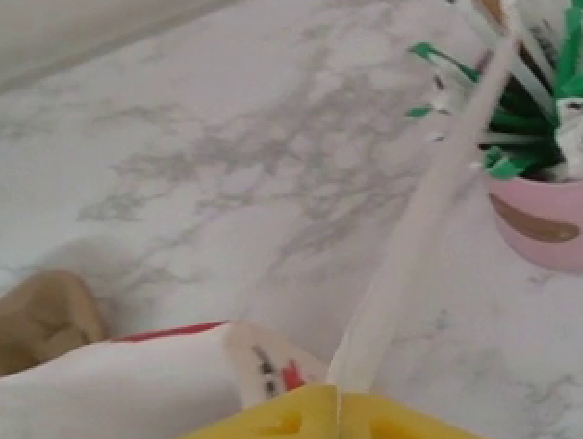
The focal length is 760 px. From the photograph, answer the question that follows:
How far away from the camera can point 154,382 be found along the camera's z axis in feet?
1.09

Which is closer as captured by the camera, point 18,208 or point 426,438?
point 426,438

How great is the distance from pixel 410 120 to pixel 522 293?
16.5 cm

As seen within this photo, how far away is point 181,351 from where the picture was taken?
12.12 inches

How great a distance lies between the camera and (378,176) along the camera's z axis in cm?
59.4

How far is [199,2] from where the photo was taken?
0.73 metres

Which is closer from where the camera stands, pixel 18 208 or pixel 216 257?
pixel 216 257

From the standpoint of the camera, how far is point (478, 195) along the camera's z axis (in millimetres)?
559

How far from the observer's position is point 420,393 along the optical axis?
0.53 metres

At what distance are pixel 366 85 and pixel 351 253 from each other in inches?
5.75

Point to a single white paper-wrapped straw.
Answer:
(420, 216)

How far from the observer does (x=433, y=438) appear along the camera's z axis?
0.08m

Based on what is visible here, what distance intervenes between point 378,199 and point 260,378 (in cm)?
30.6

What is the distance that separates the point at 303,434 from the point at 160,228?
580 millimetres

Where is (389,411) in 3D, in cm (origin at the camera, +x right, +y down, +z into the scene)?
(1.1, 2.1, 8.5)

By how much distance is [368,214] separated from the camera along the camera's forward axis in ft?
1.92

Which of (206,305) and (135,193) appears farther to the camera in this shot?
(135,193)

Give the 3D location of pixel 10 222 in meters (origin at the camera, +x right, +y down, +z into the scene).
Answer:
(-0.256, 0.001, 0.709)
